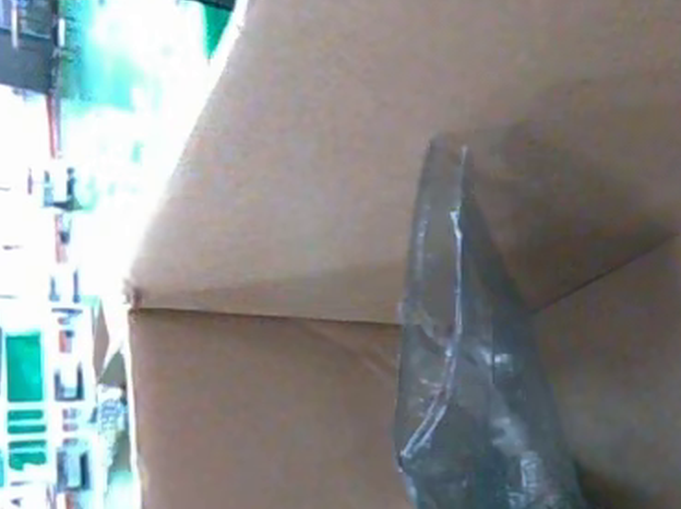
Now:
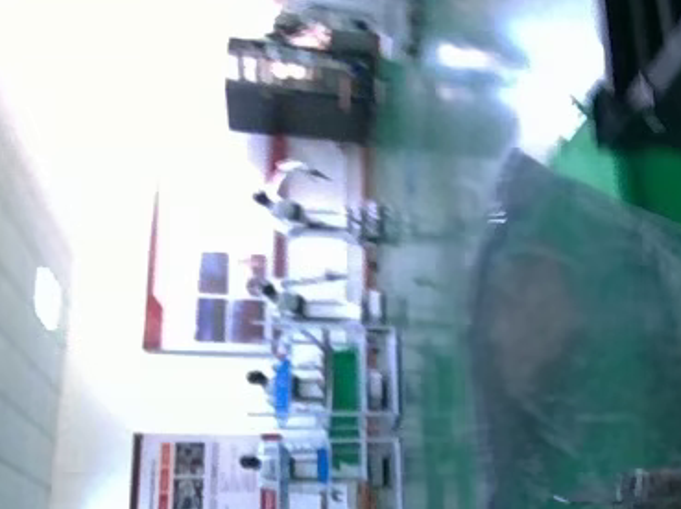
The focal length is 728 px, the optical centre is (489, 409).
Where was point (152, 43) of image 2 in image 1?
out of view
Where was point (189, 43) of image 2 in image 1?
out of view
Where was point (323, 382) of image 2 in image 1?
out of view
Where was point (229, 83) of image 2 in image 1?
out of view
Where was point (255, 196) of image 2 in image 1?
out of view
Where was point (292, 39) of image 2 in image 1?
out of view
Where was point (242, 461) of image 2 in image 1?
out of view
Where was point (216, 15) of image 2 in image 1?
out of view
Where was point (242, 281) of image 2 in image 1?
out of view
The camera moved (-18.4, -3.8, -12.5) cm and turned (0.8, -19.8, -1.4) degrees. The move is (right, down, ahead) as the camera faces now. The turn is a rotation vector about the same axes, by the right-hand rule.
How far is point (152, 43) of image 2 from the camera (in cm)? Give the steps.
Same point in image 1: out of view, so can't triangulate
Depth ~ 753.2 cm
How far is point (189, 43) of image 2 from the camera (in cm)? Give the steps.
Same point in image 1: out of view, so can't triangulate
Depth ~ 759.1 cm
